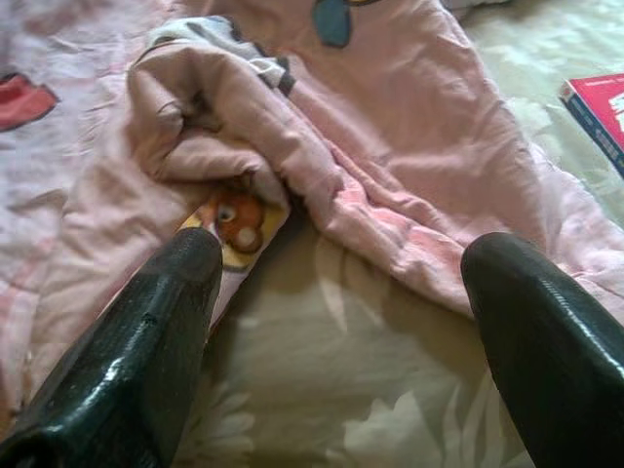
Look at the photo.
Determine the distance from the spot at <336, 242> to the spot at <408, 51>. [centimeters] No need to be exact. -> about 12 centimeters
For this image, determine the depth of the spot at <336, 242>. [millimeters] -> about 209 millimeters
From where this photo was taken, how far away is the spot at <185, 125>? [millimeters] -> about 193 millimeters
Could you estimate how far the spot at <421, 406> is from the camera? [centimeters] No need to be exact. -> about 18 centimeters
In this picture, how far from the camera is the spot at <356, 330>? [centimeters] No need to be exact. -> about 19 centimeters
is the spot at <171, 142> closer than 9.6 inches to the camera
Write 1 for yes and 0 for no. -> 1
